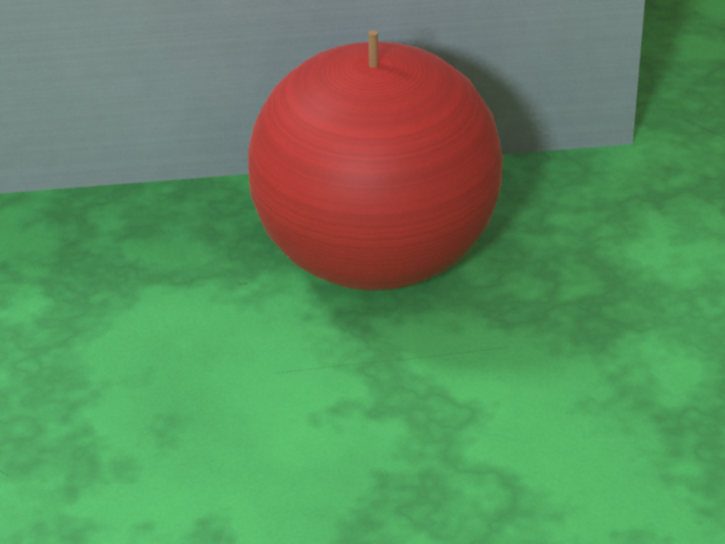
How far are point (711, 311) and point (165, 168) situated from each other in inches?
6.80

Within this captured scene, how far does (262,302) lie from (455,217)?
0.065 m

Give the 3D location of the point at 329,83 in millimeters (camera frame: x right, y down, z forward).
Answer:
(-9, -51, 510)

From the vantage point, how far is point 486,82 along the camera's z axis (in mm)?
579

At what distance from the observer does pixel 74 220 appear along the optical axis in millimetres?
572

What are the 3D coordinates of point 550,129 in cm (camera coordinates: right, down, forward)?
(5.9, -4.4, 59.2)

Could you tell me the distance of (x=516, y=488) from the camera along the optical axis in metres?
0.478

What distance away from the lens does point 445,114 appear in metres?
0.507

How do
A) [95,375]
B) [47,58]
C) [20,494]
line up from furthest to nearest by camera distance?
[47,58] > [95,375] > [20,494]

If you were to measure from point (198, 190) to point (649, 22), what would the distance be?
0.179 m

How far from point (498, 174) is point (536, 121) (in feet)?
0.232

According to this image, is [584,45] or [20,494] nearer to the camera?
[20,494]

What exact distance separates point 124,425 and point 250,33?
0.425 ft

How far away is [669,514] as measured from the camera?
470 millimetres

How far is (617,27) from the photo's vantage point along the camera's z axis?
1.877ft

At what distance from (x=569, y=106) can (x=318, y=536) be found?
184 millimetres

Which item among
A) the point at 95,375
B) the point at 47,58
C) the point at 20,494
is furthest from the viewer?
the point at 47,58

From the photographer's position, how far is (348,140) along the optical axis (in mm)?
500

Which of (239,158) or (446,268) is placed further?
(239,158)

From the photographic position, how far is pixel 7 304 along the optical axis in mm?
540

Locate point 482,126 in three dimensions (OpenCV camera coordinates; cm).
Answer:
(3.3, -4.0, 51.6)

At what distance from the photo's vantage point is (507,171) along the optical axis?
0.588m

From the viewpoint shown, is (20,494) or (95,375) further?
(95,375)
